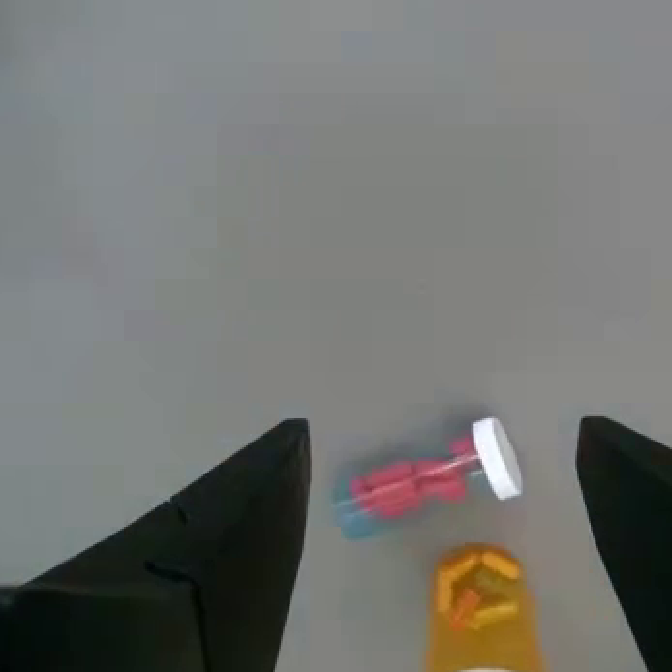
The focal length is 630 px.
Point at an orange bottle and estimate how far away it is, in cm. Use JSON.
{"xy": [475, 595], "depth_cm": 23.9}
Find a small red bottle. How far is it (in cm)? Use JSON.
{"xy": [407, 483], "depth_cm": 22.0}
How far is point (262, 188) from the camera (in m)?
0.194
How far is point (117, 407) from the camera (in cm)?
22.7
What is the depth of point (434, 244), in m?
0.198
